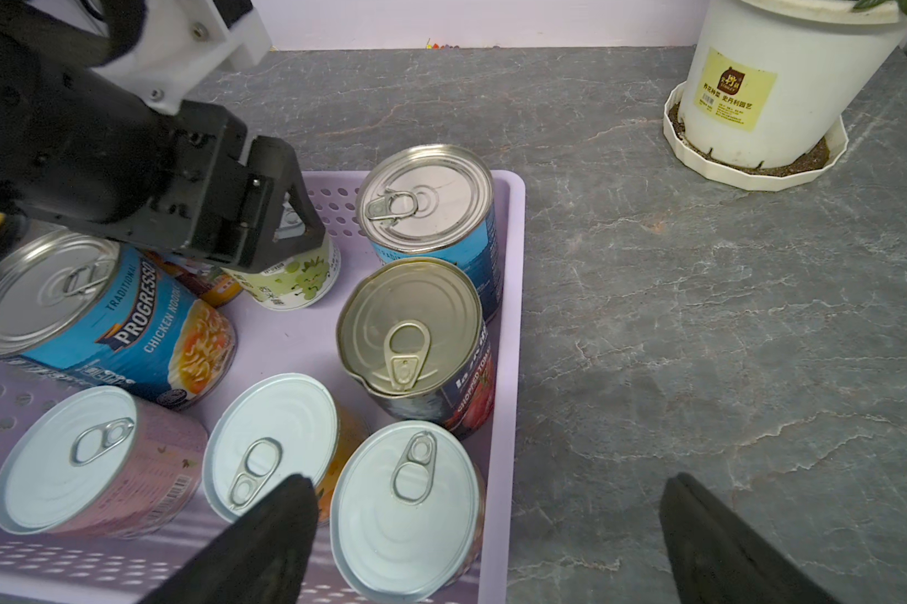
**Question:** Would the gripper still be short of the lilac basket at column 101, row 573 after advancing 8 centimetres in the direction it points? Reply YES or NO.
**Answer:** NO

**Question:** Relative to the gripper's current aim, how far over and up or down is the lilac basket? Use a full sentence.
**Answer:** In the plane normal to the approach direction, the tool must move to align with the lilac basket by 19.0 centimetres to the left and 11.2 centimetres down.

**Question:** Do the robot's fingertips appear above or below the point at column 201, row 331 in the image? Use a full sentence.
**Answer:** In the image, the robot's fingertips are below the point at column 201, row 331.

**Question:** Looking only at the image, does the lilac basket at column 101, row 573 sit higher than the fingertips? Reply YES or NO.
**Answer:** NO.

